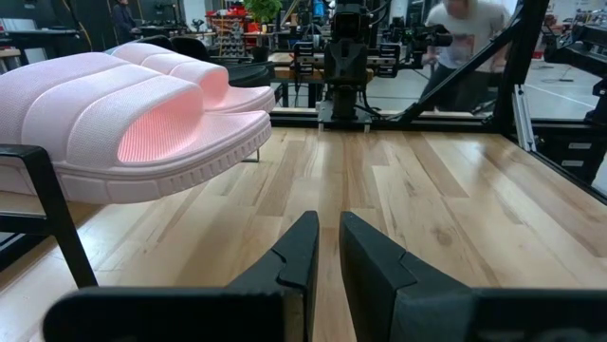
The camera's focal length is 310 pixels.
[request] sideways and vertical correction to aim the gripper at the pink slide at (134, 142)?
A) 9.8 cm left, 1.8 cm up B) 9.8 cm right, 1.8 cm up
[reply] A)
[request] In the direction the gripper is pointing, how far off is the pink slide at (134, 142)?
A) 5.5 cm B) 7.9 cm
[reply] A)
